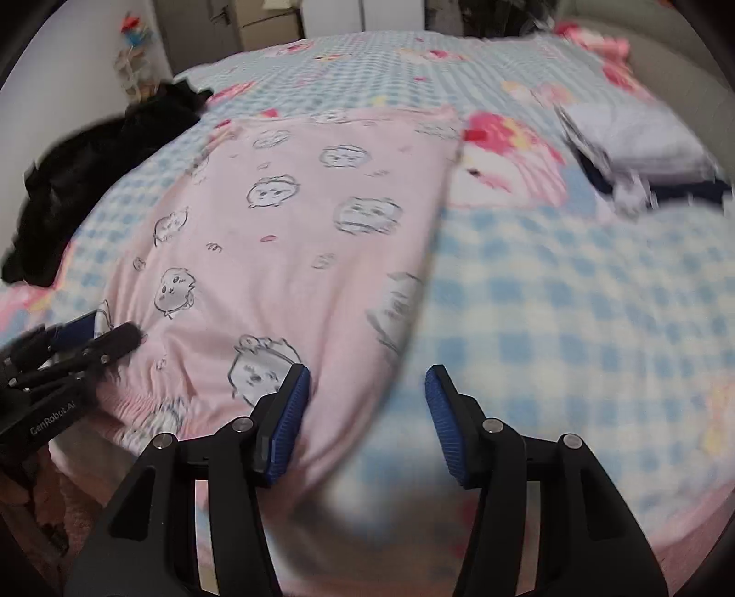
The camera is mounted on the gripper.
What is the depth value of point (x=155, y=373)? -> Maybe 121 millimeters.
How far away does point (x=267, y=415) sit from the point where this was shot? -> Somewhere near 84 millimeters.
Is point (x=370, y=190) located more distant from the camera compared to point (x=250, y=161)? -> no
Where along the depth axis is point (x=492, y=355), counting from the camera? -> Approximately 114 millimeters.
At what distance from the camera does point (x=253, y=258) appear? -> 160 millimeters or so.
